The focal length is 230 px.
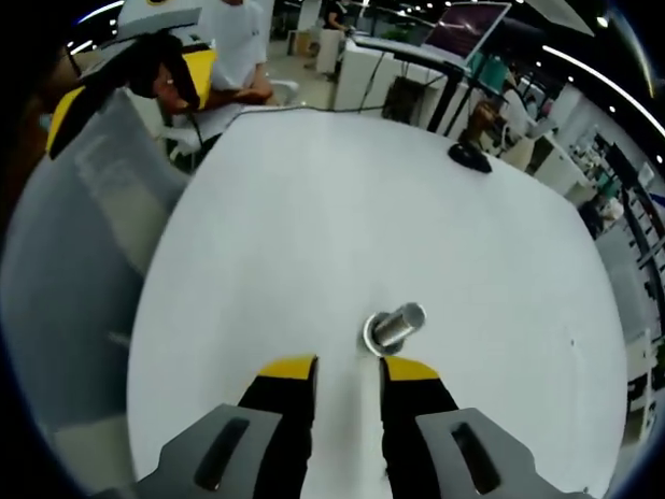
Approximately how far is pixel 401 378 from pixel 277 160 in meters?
0.289

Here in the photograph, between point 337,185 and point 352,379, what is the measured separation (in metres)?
0.214

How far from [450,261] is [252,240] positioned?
213 mm

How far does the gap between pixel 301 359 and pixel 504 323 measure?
23.7 centimetres

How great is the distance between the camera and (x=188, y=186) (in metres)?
0.245

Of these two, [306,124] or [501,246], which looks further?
[306,124]

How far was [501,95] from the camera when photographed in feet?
3.437

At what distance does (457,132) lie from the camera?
169.6 centimetres

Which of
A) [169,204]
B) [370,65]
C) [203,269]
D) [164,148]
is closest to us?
[203,269]

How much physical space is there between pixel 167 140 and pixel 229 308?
2.820 ft

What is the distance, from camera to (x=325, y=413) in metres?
0.139

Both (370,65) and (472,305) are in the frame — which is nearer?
(472,305)

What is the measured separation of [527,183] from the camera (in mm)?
424

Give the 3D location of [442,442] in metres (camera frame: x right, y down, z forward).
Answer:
(0.029, 0.052, 0.039)

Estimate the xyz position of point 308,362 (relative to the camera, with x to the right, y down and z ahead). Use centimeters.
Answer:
(-1.1, 5.1, 9.3)

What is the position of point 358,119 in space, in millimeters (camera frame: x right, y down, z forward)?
(49, -255, 396)

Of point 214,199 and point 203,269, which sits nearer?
point 203,269

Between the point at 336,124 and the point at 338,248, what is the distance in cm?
27.1

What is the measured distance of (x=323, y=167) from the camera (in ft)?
0.951

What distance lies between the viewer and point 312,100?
2.194 m

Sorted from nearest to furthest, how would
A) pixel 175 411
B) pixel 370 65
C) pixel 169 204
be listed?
pixel 175 411 < pixel 169 204 < pixel 370 65

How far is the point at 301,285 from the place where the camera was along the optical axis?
19.6 centimetres

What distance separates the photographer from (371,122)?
15.77 inches
